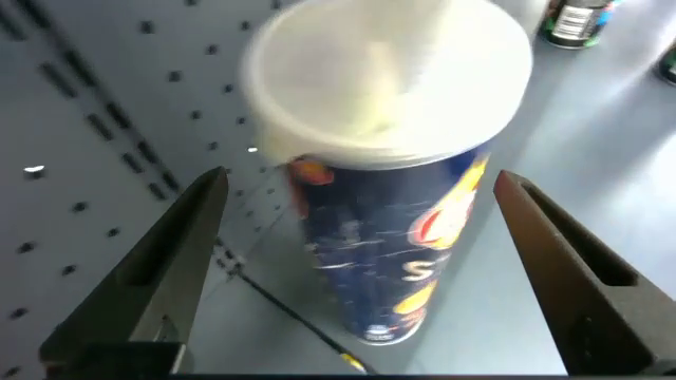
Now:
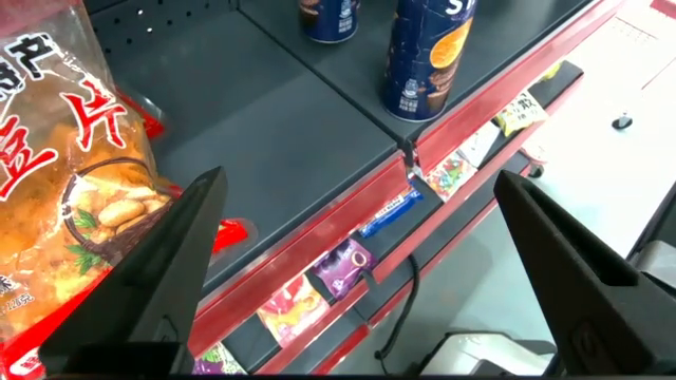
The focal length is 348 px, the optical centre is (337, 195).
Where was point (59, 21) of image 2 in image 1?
out of view
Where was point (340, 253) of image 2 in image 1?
out of view
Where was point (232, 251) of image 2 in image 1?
out of view
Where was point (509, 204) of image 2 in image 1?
on the gripper
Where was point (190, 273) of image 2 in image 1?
on the gripper
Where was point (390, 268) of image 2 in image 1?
out of view
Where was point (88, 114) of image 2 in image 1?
out of view
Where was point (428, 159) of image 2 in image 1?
out of view
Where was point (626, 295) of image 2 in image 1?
on the gripper
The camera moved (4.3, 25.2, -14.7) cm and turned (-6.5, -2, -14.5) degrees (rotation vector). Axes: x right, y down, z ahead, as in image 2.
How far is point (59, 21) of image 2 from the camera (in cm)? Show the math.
Same point in image 1: out of view, so can't triangulate
Estimated depth ≈ 23.5 cm
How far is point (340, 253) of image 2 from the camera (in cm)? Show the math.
Same point in image 1: out of view, so can't triangulate
Estimated depth ≈ 69.4 cm
